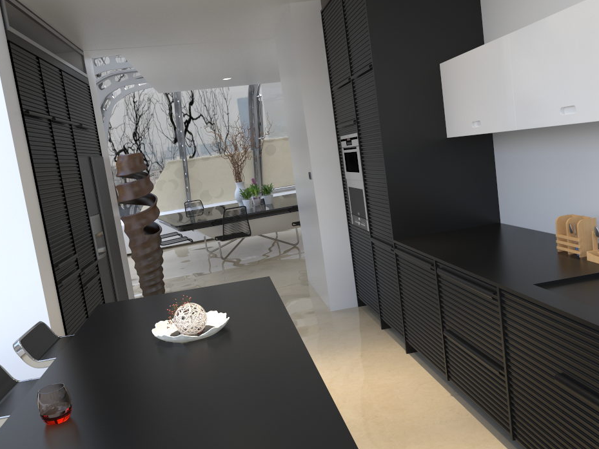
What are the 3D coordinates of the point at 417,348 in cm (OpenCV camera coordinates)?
(82, 86, 396)

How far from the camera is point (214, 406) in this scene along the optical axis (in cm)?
170

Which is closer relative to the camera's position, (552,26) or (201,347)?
(201,347)

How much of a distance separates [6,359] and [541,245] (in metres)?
3.41

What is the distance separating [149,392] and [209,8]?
395 cm

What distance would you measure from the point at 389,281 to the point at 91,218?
2.72 m

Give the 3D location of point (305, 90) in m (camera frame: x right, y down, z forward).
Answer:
(0.05, -1.24, 5.29)

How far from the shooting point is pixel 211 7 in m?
4.96

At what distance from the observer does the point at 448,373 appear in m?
3.42

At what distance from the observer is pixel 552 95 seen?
110 inches

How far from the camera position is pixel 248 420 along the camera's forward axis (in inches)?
62.2

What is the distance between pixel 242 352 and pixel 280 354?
0.17 metres

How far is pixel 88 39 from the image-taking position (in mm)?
5464

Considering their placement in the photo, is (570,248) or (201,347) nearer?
(201,347)

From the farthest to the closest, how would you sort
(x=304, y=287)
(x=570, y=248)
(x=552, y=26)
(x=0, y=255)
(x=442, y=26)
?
(x=304, y=287)
(x=442, y=26)
(x=0, y=255)
(x=570, y=248)
(x=552, y=26)

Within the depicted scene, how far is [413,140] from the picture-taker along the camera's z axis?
4039mm

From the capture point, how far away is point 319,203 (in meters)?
5.43

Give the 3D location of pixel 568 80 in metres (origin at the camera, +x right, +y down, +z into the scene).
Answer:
(1.23, -0.66, 2.65)

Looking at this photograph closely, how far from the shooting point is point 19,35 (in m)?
3.94

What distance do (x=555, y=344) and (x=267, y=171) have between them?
34.6 feet

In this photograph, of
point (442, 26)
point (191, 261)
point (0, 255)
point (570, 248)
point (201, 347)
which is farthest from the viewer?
point (191, 261)

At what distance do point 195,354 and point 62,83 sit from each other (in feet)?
11.9

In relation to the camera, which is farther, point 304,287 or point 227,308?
point 304,287
